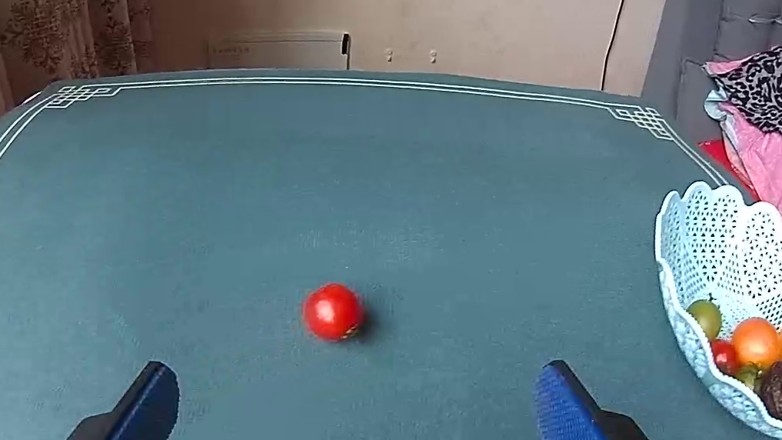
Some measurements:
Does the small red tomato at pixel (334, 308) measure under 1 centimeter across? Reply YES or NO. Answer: NO
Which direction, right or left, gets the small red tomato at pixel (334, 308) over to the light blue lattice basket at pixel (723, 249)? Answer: right
